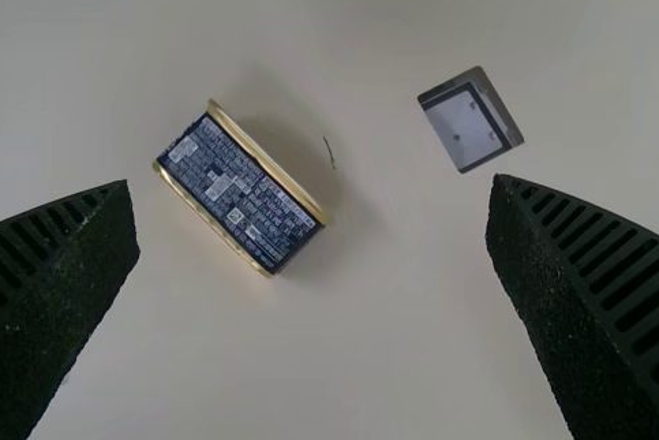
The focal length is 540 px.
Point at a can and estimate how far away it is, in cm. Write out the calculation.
Location: (238, 196)
Endpoints: (182, 134), (299, 249)
Size in pixels = sqrt((299 - 182)^2 + (249 - 134)^2) = 164 px
True size: about 9.1 cm
Depth = focal length * true size / size in pixels = 540 * 9.1 / 164 = 30.0 cm
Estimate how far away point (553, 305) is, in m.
0.10
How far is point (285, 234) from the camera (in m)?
0.29
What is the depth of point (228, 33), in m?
0.36
